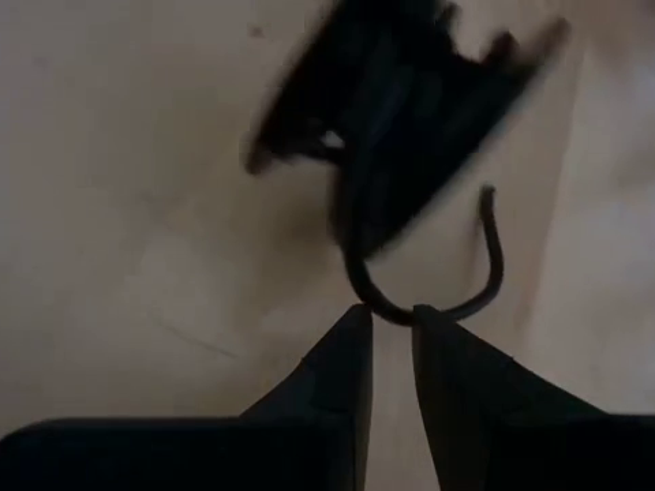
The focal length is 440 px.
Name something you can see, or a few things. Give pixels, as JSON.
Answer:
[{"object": "cord", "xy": [496, 262]}]

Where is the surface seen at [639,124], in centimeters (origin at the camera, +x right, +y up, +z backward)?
(19.5, 7.5, -26.4)

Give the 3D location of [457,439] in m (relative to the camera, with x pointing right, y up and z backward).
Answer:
(0.022, -0.033, -0.072)

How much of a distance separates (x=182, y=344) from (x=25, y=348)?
1.28 inches

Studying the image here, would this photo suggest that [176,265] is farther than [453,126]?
Yes

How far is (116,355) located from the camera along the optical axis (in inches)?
4.16

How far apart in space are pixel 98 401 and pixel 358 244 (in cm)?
6.9

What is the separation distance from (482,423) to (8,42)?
0.143m

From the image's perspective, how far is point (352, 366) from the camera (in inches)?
2.87

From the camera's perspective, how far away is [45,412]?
0.317 ft

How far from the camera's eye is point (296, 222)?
0.138 meters

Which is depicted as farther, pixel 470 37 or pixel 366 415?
pixel 470 37

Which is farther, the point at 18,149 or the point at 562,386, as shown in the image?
the point at 562,386

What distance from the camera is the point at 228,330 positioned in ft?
0.388

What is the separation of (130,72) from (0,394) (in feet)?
0.293

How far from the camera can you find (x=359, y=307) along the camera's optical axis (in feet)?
0.340

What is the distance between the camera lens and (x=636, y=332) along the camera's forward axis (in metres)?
0.195

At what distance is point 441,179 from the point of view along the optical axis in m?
0.092
